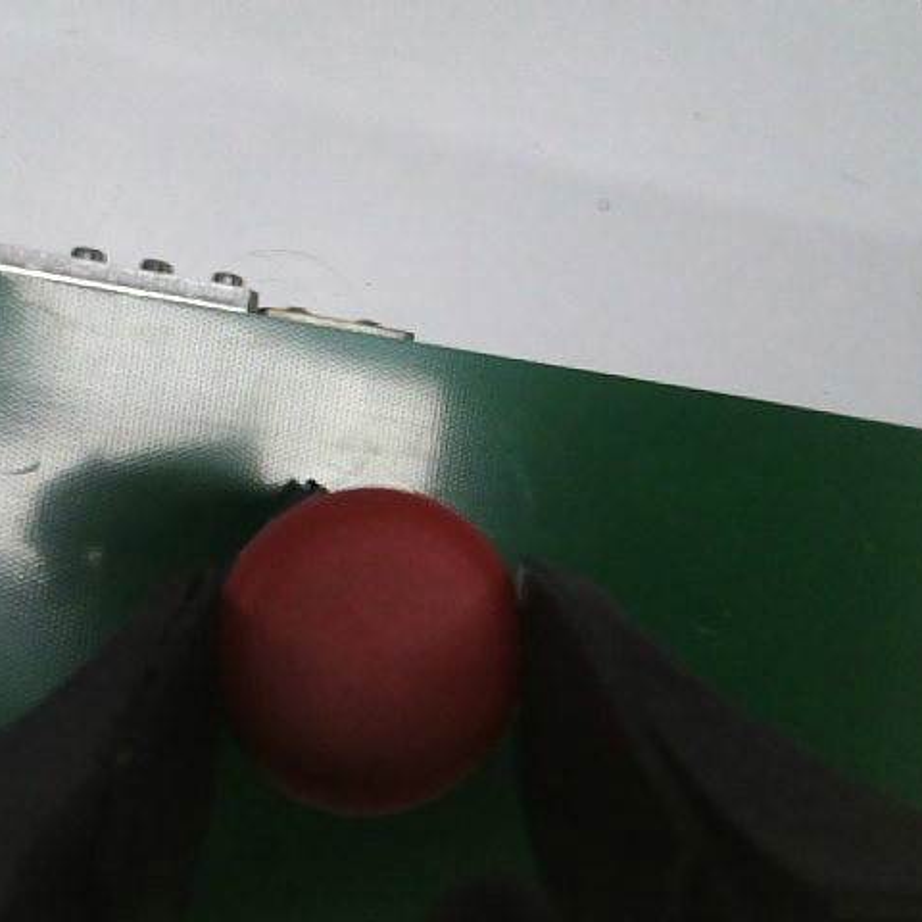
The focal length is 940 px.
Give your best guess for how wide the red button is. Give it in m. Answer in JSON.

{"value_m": 0.036}

